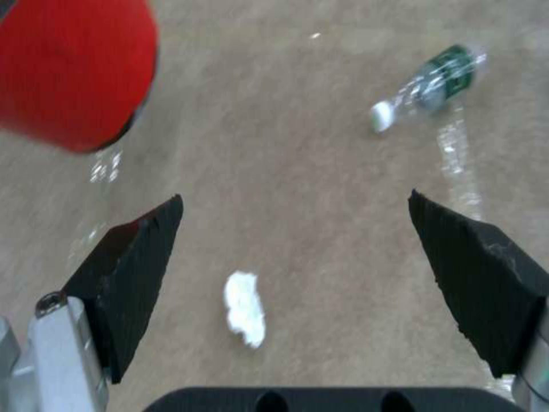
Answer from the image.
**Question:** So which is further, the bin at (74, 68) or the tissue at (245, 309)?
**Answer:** The tissue.

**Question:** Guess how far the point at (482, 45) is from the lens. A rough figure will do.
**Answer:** 48 cm.

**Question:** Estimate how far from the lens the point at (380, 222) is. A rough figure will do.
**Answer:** 38 cm.

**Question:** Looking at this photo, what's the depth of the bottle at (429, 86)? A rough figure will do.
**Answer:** 40 cm.

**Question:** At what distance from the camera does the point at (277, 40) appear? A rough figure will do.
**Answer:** 50 cm.

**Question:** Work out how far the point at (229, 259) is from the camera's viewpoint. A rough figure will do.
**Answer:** 37 cm.

